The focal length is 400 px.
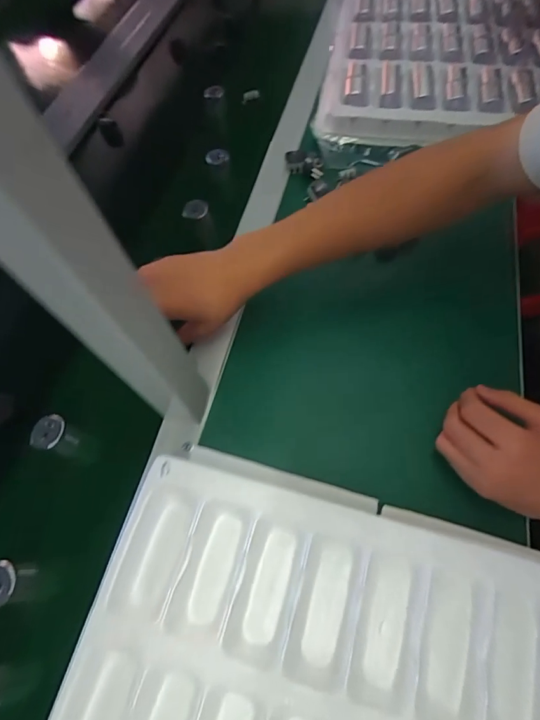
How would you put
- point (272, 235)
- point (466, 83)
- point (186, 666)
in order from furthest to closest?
point (466, 83) > point (272, 235) > point (186, 666)

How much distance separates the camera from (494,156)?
32.9 cm

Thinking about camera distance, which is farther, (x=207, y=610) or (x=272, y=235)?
(x=272, y=235)

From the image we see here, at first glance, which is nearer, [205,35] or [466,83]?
[466,83]

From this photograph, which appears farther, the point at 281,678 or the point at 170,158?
the point at 170,158

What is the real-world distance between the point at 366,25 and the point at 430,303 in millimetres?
446

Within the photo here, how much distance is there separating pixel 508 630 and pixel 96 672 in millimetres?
285

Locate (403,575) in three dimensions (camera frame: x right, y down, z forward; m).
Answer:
(0.099, 0.158, 0.289)

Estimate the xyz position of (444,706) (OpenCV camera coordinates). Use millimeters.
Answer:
(114, 225, 255)

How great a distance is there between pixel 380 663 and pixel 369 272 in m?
0.38

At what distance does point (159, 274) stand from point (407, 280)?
29.0 centimetres

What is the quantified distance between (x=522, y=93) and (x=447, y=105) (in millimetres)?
93

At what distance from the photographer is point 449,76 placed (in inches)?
19.86

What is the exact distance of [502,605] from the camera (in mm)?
266

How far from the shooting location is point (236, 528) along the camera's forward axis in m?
0.33

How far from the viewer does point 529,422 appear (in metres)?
0.31

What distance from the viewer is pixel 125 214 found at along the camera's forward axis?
0.69 metres

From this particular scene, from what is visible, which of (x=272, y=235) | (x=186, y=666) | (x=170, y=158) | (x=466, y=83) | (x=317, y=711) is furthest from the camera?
(x=170, y=158)

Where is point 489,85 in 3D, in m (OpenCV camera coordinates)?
(0.283, -0.352, 0.488)

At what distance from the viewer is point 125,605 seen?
0.30 m

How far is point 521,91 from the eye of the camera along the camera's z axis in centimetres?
47.7

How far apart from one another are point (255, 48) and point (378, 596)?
0.89m

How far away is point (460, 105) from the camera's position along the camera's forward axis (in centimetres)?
49.0
